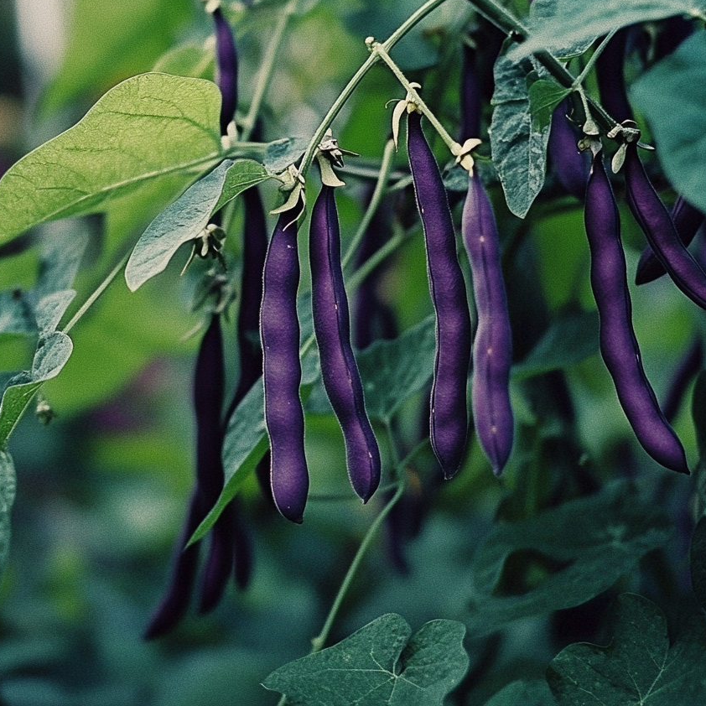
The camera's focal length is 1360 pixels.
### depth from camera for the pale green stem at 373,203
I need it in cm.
52.5 cm.

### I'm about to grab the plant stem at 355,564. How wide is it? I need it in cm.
I'd say 0.3 cm.

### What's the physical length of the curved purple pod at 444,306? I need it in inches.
It comes to about 4.6 in.

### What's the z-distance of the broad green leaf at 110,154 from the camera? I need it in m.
Its depth is about 0.482 m.

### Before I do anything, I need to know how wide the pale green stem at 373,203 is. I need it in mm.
Close to 4 mm.

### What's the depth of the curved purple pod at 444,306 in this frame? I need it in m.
I'd say 0.435 m.

